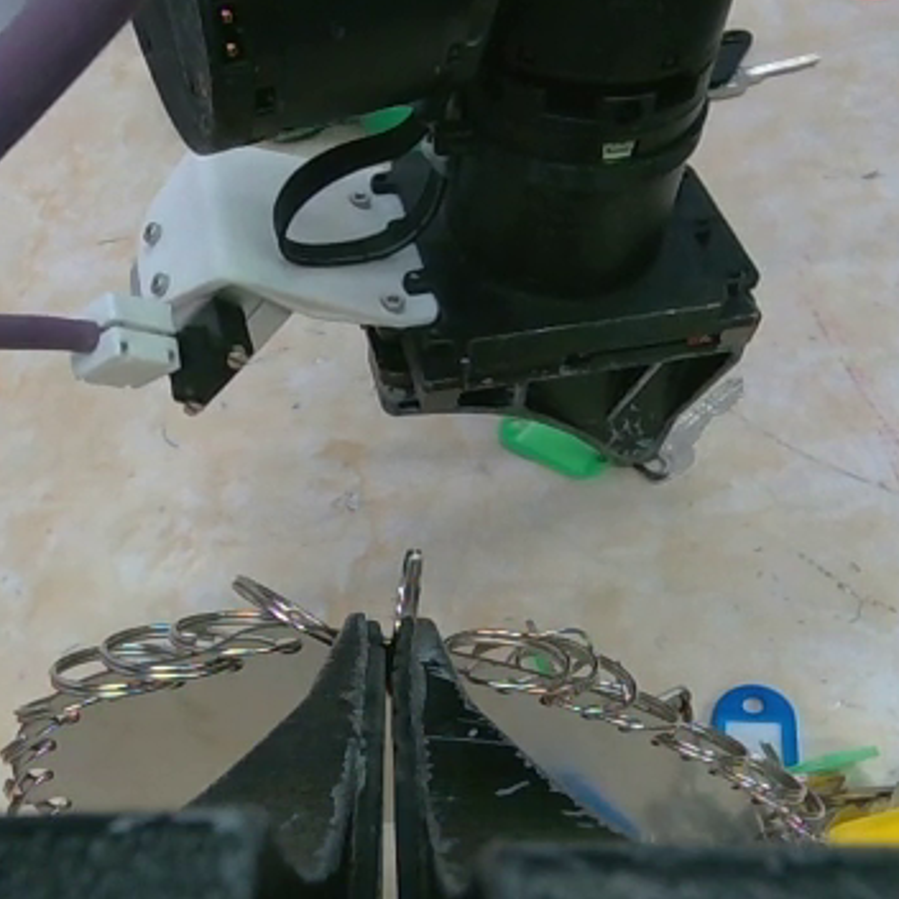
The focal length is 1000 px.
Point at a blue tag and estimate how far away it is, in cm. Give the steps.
Pixel: (752, 713)
Endpoints: (716, 704), (797, 733)
Apparent size = √((797 - 716)² + (733 - 704)²) = 86 px
Real size ≈ 2.3 cm
Distance = focal length · real size / apparent size = 1000 · 2.3 / 86 = 26.7 cm
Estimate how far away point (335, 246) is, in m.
0.24
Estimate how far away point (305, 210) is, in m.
0.24
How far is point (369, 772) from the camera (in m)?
0.09
